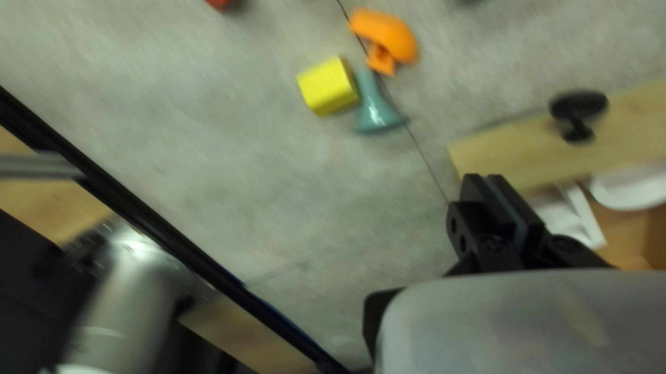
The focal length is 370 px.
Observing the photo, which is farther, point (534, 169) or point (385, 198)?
point (385, 198)

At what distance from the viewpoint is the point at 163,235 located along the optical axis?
1.531 feet

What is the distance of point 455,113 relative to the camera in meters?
0.36

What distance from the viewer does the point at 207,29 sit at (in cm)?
31.2

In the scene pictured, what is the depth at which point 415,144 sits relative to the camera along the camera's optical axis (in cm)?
38.2

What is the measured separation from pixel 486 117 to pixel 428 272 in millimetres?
241

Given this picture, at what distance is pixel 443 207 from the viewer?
437mm

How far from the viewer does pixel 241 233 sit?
0.47m

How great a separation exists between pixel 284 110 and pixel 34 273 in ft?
1.29

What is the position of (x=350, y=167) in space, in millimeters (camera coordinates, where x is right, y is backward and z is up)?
(19, -401, 23)

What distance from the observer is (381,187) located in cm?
41.9

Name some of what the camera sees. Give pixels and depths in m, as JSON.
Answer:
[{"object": "open pale-wood drawer", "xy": [514, 149], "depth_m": 0.253}]

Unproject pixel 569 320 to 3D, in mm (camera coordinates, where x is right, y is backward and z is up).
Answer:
(45, -71, -25)

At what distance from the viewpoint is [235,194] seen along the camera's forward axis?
427 mm

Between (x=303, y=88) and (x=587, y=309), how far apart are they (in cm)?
27.2

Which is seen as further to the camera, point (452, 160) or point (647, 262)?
point (647, 262)

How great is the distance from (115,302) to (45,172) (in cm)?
15.6

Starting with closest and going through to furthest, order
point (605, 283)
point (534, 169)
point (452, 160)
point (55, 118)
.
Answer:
point (605, 283) → point (534, 169) → point (452, 160) → point (55, 118)
